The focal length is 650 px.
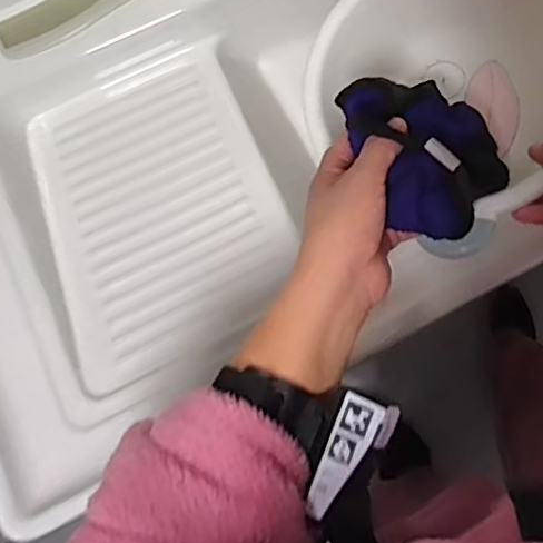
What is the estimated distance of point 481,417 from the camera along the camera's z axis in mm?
1320

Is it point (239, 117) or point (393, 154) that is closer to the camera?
point (393, 154)

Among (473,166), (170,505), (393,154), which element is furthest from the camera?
(473,166)

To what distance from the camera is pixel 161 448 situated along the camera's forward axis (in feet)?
1.19

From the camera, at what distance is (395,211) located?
0.43 m

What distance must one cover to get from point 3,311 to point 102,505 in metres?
0.32

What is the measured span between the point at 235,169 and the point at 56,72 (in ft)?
0.73

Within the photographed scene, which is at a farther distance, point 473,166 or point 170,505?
point 473,166

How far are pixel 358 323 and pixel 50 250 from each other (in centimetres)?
36.6

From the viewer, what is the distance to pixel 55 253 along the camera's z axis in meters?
0.67

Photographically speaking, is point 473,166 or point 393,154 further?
point 473,166

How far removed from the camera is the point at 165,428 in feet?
1.23

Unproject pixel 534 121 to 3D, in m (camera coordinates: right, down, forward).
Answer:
(0.233, -0.131, 0.532)

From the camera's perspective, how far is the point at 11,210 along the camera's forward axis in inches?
25.99

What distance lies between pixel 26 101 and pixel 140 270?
8.57 inches

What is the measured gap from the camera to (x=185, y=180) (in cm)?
66.7

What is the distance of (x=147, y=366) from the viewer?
25.86 inches

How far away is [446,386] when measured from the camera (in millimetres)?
1335

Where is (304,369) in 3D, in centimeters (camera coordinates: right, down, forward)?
(2.2, 5.2, 38.3)

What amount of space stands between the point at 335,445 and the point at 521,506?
135 millimetres

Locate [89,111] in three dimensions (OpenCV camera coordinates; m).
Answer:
(-0.186, -0.174, 0.723)

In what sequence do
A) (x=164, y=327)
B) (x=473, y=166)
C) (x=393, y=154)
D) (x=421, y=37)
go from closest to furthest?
(x=393, y=154) → (x=473, y=166) → (x=421, y=37) → (x=164, y=327)

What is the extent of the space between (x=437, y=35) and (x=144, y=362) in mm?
409
